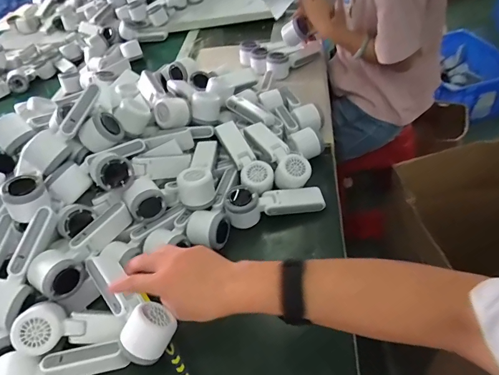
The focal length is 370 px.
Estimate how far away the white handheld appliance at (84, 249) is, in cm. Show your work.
Opposite edges: (31, 284), (132, 218)
Real size ~ 18.2 cm
Apparent size = sqrt((132 - 31)**2 + (284 - 218)**2) = 121 px
Distance from the camera = focal length * real size / apparent size = 370 * 18.2 / 121 = 55.7 cm
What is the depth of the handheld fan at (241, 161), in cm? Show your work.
Opposite edges: (228, 121), (265, 191)
Real size ~ 14.6 cm
Apparent size = sqrt((265 - 228)**2 + (191 - 121)**2) = 79 px
Distance from the camera = focal length * real size / apparent size = 370 * 14.6 / 79 = 68.4 cm
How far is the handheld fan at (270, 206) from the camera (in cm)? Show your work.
Opposite edges: (225, 212), (320, 189)
Real size ~ 16.9 cm
Apparent size = sqrt((320 - 225)**2 + (212 - 189)**2) = 98 px
Distance from the camera = focal length * real size / apparent size = 370 * 16.9 / 98 = 63.8 cm
